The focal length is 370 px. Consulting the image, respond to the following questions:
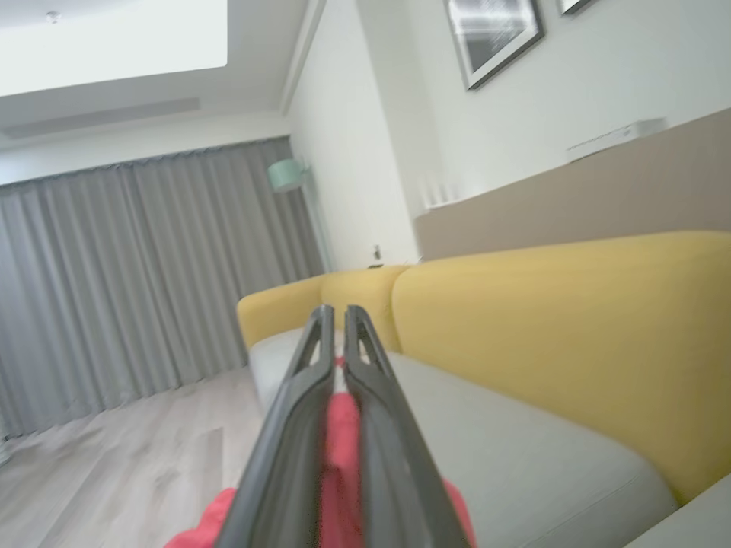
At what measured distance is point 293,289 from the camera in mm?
2813

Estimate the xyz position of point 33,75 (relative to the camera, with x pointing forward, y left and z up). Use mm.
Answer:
(2226, 2156, 1303)

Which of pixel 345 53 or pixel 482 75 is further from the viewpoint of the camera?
pixel 345 53

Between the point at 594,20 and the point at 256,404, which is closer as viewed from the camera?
the point at 594,20

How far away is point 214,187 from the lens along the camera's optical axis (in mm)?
3493

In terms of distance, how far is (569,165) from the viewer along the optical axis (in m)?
1.07

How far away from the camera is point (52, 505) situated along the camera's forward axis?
155.1 cm

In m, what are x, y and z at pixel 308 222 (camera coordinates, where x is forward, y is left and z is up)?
(3.814, 0.594, 0.529)

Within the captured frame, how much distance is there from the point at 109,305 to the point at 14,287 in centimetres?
75.6

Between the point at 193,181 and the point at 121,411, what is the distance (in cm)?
213.1

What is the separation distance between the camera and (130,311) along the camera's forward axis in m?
3.16

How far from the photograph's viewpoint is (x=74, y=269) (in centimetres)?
301.4

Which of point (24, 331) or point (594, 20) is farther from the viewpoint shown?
point (24, 331)

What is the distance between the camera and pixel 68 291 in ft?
9.81

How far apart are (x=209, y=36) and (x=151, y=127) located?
1.26 meters

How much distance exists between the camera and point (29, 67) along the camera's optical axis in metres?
2.15

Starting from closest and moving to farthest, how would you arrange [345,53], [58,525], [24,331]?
[58,525], [345,53], [24,331]

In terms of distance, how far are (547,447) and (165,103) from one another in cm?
355.9

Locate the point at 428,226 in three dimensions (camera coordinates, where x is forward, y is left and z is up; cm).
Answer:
(183.9, -30.1, 23.0)

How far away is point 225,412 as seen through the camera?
231.2 cm

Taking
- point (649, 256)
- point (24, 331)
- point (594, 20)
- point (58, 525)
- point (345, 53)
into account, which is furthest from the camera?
point (24, 331)

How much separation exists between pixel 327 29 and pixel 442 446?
2.46 m

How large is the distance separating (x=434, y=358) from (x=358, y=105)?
153.0 centimetres
